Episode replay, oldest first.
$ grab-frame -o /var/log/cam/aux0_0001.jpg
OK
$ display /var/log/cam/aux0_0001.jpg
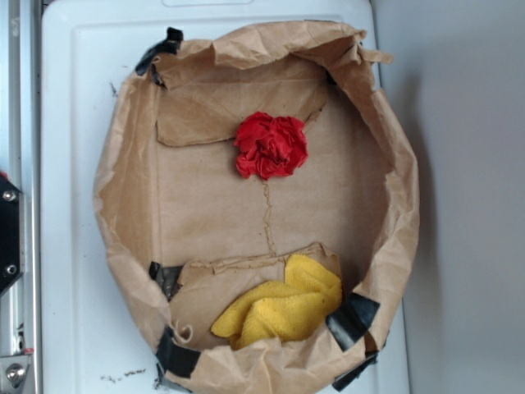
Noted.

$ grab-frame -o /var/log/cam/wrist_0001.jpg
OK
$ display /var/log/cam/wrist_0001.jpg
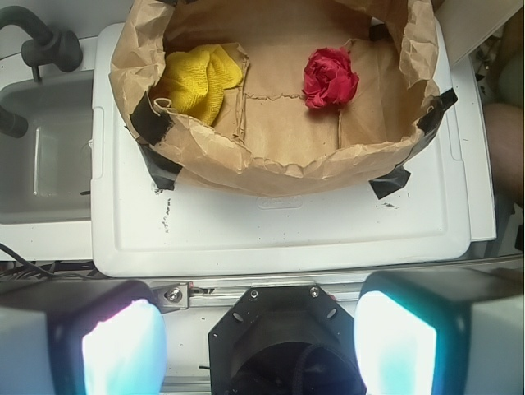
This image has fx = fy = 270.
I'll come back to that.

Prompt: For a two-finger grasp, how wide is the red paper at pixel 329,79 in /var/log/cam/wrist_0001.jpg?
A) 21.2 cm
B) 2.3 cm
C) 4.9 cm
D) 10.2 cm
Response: C

